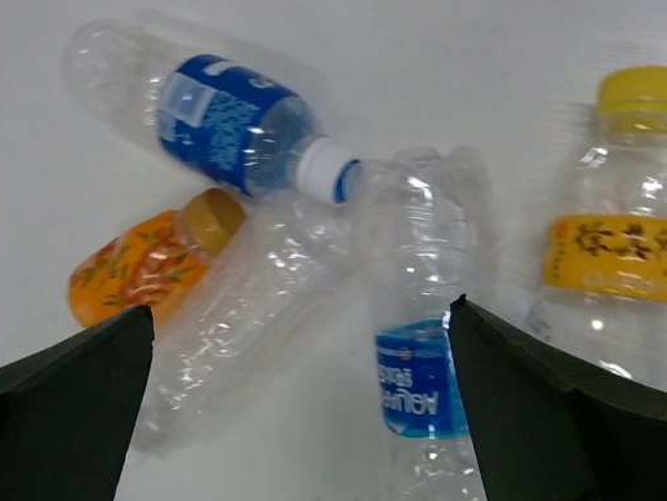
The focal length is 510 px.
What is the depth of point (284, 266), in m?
0.311
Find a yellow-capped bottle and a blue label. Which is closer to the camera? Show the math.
Yellow-capped bottle: at (627, 243), depth ~ 17.6 cm
Blue label: at (214, 98), depth ~ 26.2 cm
Depths: 17.6 < 26.2
Closer: yellow-capped bottle
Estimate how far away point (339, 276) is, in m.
0.293
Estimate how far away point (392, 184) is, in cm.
27.7
